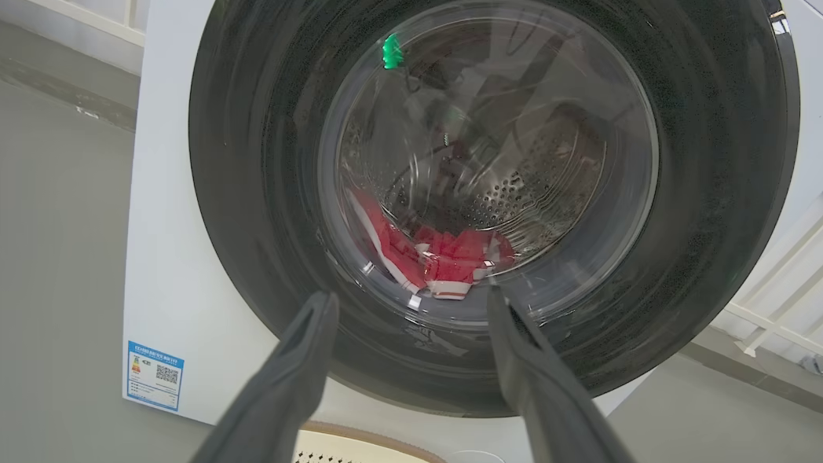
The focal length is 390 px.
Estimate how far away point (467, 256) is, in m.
0.400
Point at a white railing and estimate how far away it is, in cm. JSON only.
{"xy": [111, 27], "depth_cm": 83.2}
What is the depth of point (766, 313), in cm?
121.2
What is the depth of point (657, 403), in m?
0.932
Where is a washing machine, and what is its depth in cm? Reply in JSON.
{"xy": [440, 127], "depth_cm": 32.8}
